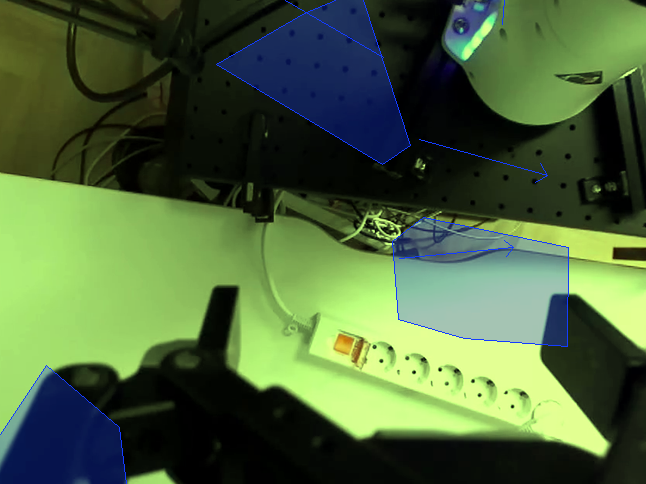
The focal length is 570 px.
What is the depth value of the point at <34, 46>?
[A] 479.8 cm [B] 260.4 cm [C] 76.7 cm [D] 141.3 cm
[D] 141.3 cm

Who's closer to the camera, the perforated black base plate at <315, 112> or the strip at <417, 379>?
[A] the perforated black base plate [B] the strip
[A] the perforated black base plate

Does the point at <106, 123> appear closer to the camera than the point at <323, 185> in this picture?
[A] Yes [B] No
[B] No

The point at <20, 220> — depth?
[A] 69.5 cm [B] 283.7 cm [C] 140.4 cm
[A] 69.5 cm

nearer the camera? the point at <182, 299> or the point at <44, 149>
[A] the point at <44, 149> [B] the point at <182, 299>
[B] the point at <182, 299>

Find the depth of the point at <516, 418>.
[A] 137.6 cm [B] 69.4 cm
[B] 69.4 cm

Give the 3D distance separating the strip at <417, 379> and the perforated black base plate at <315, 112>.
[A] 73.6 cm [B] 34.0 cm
[B] 34.0 cm

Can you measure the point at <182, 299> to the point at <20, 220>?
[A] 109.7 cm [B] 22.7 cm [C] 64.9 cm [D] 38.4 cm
[B] 22.7 cm

